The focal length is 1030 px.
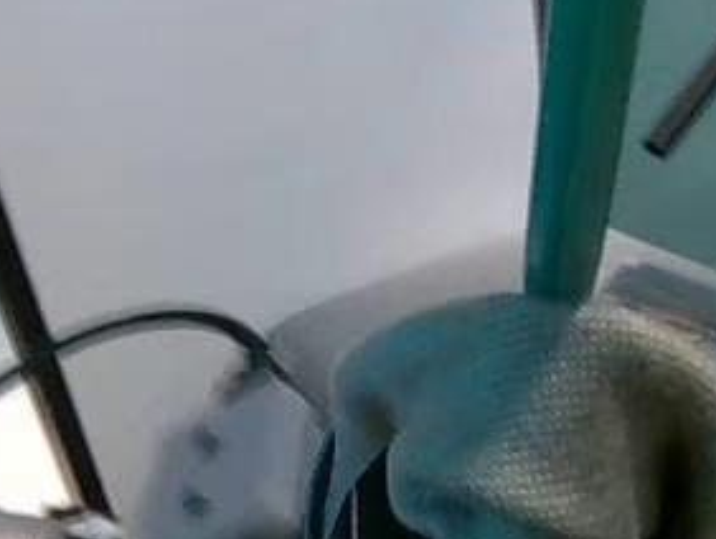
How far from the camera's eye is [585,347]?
0.067 meters

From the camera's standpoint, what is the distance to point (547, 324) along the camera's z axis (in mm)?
70

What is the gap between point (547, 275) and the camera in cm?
7.8

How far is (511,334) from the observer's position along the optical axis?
0.070 m

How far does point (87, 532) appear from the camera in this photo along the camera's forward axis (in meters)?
0.332

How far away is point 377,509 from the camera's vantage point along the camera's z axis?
74 mm

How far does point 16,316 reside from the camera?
1016mm
